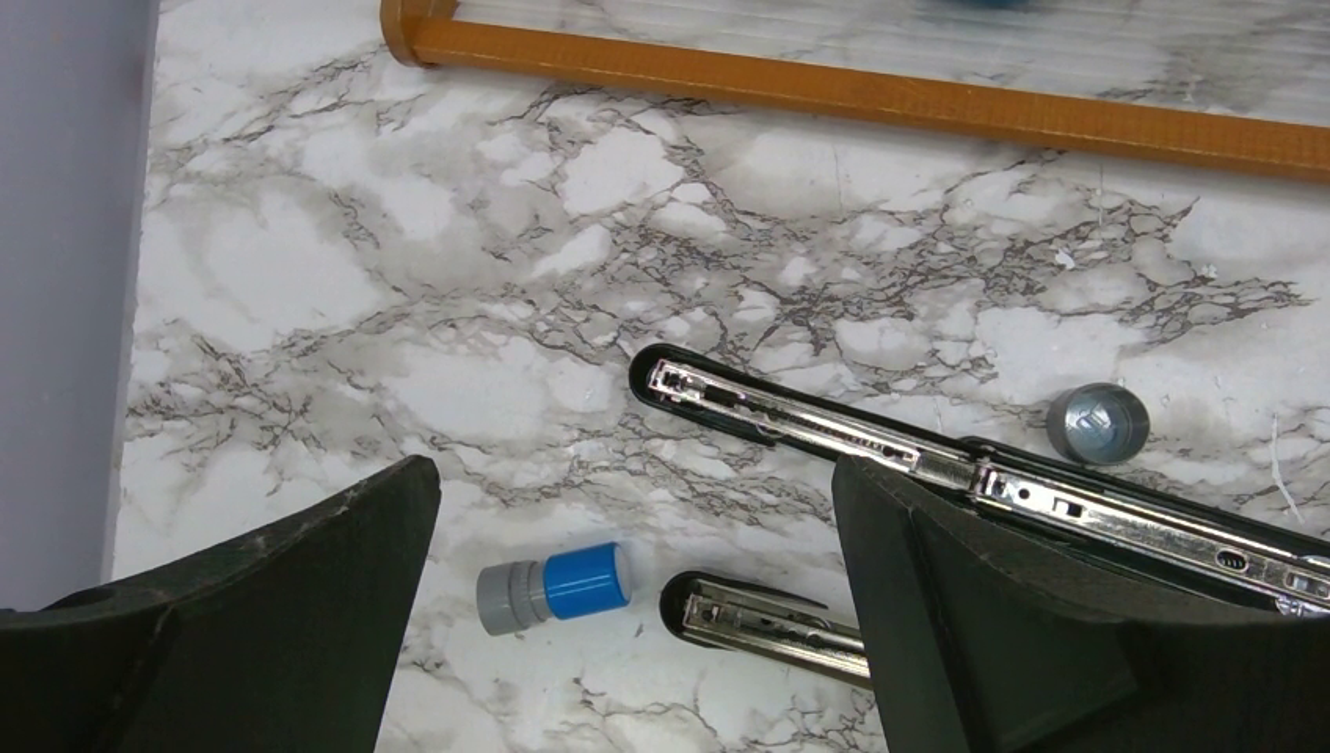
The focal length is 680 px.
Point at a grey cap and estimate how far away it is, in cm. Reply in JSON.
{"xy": [510, 584], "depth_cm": 28.2}
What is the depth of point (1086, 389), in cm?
26.3
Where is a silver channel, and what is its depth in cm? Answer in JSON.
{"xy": [741, 620], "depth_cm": 26.4}
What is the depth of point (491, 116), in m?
0.337
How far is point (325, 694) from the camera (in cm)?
9.8
